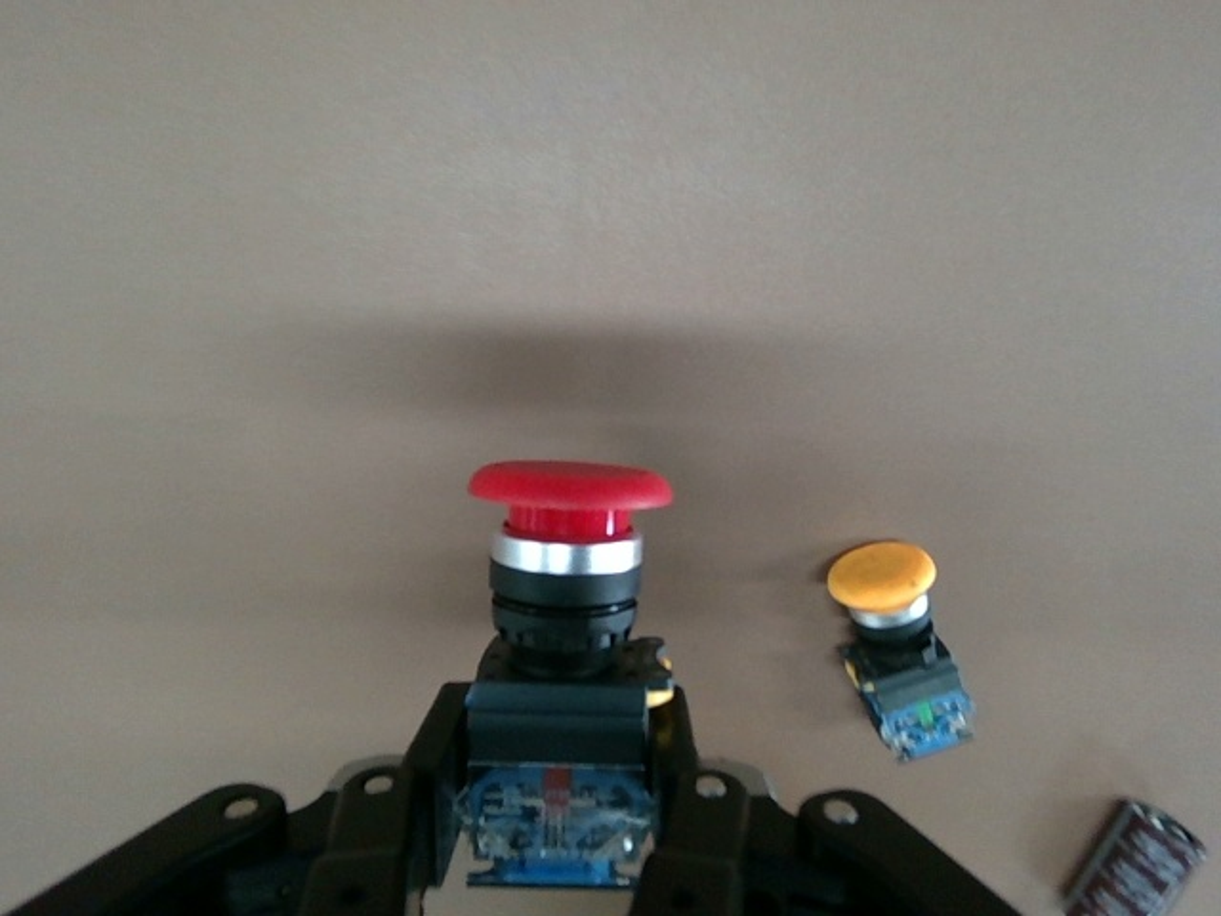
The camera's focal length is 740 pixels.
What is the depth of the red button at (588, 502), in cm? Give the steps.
True span: about 3.4 cm
Edge pixels: (498, 502), (668, 502)
Span in the image = 668 - 498 = 170 px
Depth = focal length * true span / span in the image = 740 * 3.4 / 170 = 14.8 cm
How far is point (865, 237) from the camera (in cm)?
26.3
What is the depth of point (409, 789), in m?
0.117
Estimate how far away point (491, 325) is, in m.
0.265
